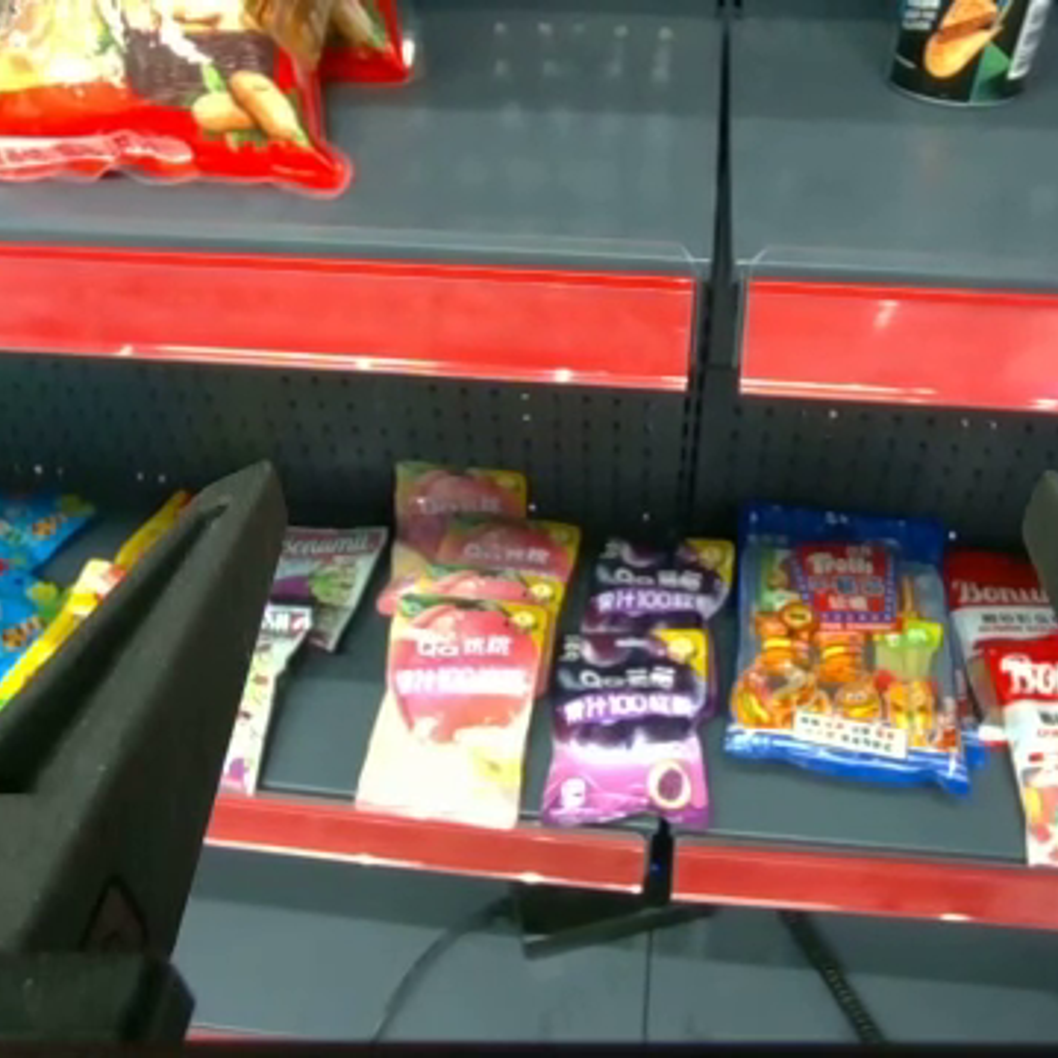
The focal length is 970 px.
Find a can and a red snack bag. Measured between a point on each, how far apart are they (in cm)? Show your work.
Can: at (965, 54), depth ≈ 43.9 cm
Red snack bag: at (163, 89), depth ≈ 39.2 cm
Gap across the image ≈ 34.6 cm
Depth gap = 43.9 - 39.2 = 4.7 cm
Distance = √(gap across the image² + depth gap²) = √(34.6² + 4.7²) = 34.9 cm
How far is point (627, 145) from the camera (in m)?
0.42
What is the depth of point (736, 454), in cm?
76.0
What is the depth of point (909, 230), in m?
0.36
